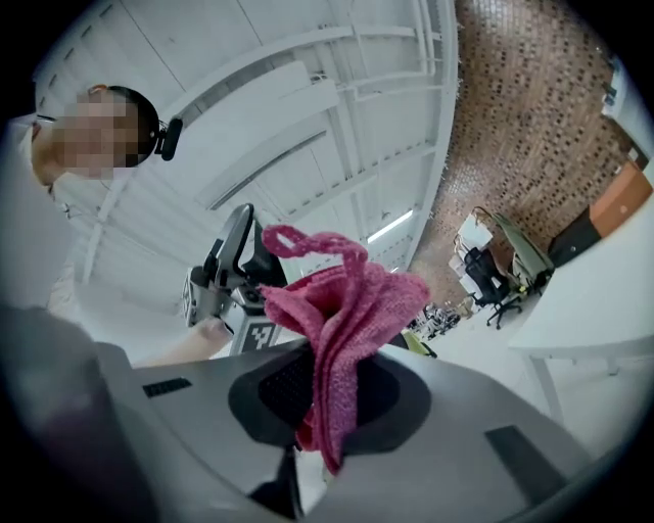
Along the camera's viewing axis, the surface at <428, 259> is 432.8 cm out.
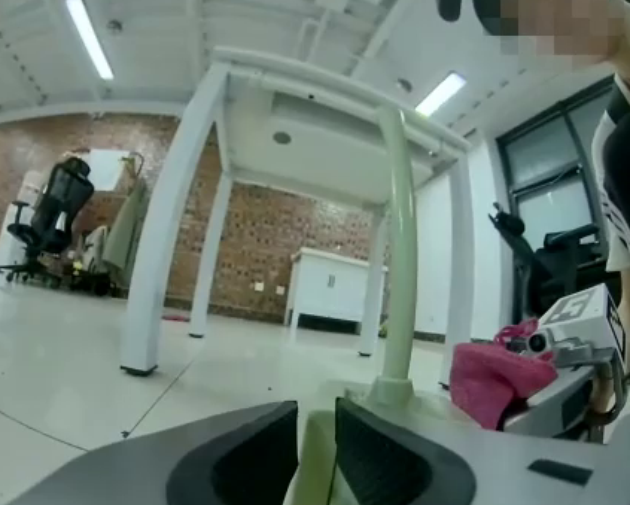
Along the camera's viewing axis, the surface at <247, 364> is 52.1 cm out.
